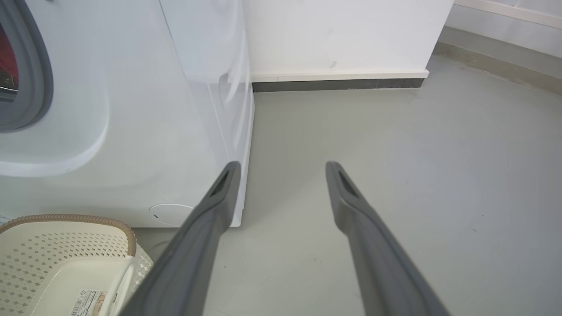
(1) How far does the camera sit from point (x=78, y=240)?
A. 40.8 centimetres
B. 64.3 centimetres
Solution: A.
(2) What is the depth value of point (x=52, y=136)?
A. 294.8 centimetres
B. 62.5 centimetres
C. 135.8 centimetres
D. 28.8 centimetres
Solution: D.
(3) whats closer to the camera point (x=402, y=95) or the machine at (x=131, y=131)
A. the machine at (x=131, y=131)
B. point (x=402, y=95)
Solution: A.
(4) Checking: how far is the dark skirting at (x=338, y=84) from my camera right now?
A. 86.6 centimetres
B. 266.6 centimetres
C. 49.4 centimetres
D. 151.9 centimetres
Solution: A.
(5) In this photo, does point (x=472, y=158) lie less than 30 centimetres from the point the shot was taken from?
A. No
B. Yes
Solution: A.
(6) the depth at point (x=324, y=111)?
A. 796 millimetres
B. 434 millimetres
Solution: A.
